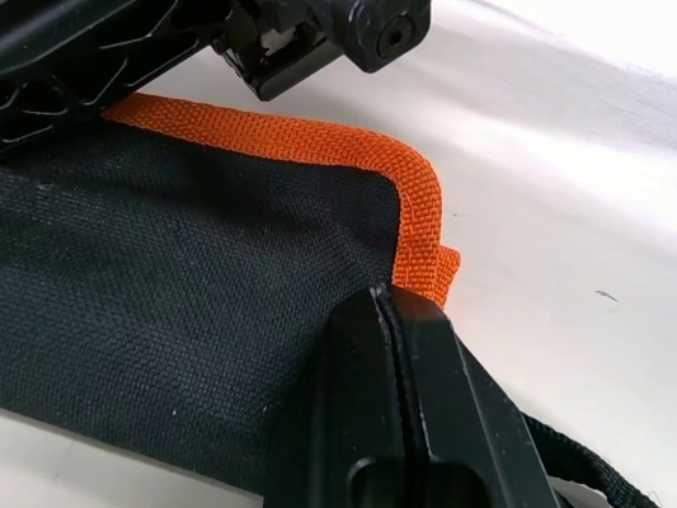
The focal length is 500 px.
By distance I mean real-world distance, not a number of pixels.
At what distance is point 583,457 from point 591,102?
5.04 inches

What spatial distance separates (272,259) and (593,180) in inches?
3.94

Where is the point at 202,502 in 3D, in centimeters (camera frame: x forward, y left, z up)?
(8.4, 2.3, -4.2)

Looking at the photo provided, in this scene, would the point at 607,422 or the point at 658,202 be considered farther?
the point at 658,202

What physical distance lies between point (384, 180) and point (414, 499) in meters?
0.068

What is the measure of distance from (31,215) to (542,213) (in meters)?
0.118

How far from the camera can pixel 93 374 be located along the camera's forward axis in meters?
0.081

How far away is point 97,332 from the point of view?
0.268ft

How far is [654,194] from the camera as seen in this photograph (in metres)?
0.143

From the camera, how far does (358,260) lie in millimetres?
101

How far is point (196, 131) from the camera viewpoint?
0.114 meters

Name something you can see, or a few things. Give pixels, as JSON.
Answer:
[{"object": "thin black cord", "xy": [589, 478]}]

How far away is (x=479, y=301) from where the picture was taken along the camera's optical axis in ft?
0.371

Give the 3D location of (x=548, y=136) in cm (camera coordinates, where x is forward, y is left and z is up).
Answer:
(15.2, -6.4, 3.6)

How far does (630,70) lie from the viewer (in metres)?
0.185

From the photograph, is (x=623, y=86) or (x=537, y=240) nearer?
(x=537, y=240)

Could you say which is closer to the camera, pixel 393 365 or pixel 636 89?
pixel 393 365

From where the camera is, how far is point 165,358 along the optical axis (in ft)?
0.265
